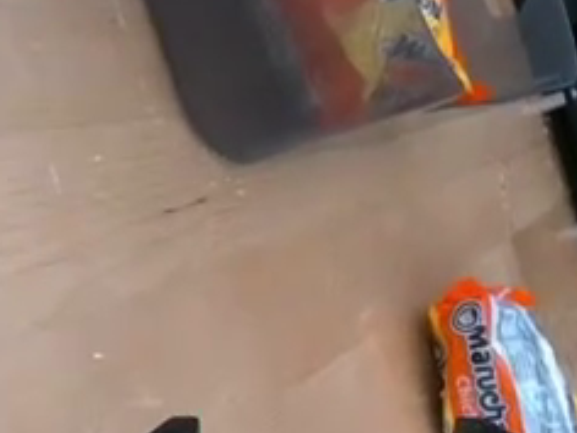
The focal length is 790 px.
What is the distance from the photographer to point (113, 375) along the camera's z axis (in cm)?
19.5

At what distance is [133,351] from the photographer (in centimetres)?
20.3

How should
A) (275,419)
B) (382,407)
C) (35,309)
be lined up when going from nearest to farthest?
(35,309), (275,419), (382,407)

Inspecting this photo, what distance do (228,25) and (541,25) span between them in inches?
7.34

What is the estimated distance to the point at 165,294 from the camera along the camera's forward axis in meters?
0.220

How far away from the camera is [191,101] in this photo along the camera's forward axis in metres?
0.251

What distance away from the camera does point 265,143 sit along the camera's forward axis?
0.260 metres

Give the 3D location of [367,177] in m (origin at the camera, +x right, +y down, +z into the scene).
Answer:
(0.034, -0.016, 0.351)

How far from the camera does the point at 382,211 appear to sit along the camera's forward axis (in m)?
0.353

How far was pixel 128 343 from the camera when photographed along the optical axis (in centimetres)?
20.2

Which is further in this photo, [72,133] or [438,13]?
[438,13]

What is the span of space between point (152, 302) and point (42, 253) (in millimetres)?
38

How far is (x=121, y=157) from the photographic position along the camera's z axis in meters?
0.221

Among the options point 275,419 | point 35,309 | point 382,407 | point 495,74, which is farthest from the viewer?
point 495,74

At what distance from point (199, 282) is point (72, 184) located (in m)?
0.051

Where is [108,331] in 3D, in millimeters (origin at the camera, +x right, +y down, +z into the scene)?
(-46, 29, 198)

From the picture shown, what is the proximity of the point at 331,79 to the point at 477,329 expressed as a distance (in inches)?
5.59

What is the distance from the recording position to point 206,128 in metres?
0.255

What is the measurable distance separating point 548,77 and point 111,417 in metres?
0.267

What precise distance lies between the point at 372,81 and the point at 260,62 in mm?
39

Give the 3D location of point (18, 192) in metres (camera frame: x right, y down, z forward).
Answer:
(-0.065, -0.006, 0.187)

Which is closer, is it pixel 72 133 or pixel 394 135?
pixel 72 133
